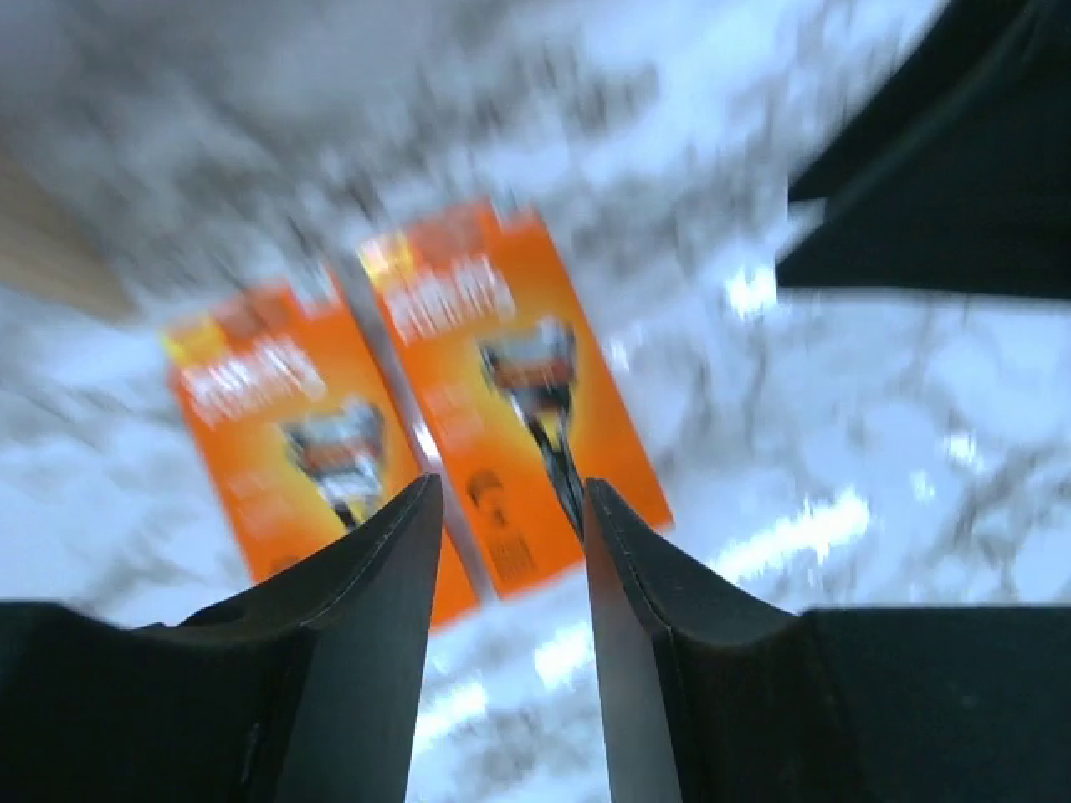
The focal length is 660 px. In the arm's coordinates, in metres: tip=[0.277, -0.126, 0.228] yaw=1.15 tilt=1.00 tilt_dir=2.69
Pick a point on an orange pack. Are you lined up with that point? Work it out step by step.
Orange pack: at (288, 409)
Where the gripper would land if it went straight down: (509, 493)
Offset right in the image: about -0.115 m
Offset up in the image: about 0.044 m
Image right, in the arm's axes = (cos(yaw), sin(yaw)) = (cos(1.15), sin(1.15)) = (0.408, 0.913)
Image up, in the arm's axes = (-sin(yaw), cos(yaw)) = (-0.913, 0.408)
Move = offset right * image right + offset up * image up = -0.115 * (0.408, 0.913) + 0.044 * (-0.913, 0.408) = (-0.087, -0.087) m
New position = tip + move = (0.277, -0.126) + (-0.087, -0.087) = (0.190, -0.213) m
Length of the move = sqrt((-0.087)^2 + (-0.087)^2) = 0.123 m
Lined up (within 0.02 m)? 0.123 >= 0.02, so no
